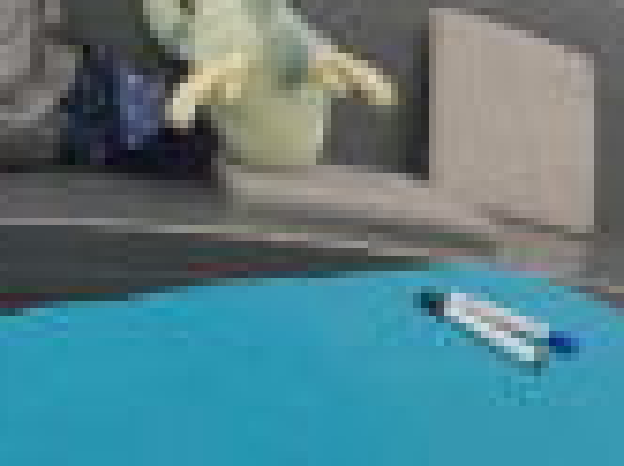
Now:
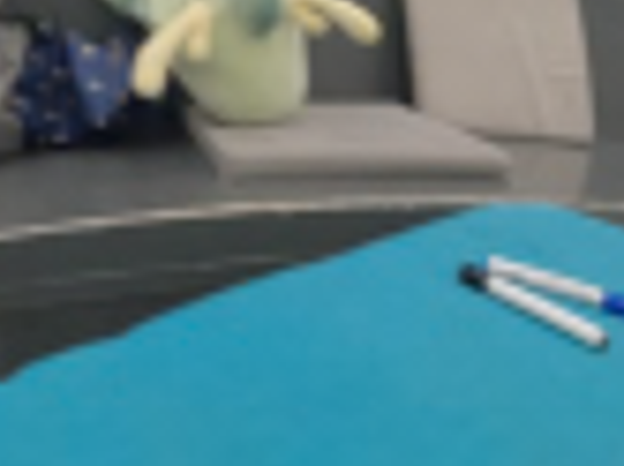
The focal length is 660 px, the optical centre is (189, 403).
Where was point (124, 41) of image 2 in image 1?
[166, 77]
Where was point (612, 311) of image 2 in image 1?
[556, 347]
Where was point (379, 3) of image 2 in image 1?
[404, 78]
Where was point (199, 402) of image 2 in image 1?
[172, 344]
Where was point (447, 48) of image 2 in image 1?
[462, 129]
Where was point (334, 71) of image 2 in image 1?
[354, 137]
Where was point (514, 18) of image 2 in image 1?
[531, 109]
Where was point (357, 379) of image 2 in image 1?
[308, 350]
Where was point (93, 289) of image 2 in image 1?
[101, 283]
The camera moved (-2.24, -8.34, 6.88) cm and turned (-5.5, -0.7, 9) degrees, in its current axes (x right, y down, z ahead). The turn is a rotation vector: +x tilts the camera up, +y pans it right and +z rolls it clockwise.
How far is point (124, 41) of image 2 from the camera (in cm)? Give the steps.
Match in image 1: (166, 77)
Lens distortion: too large to triangulate
Depth ≈ 102.6 cm
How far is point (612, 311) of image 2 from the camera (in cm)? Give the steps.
Match in image 1: (556, 347)
Lens distortion: too large to triangulate
Depth ≈ 47.5 cm
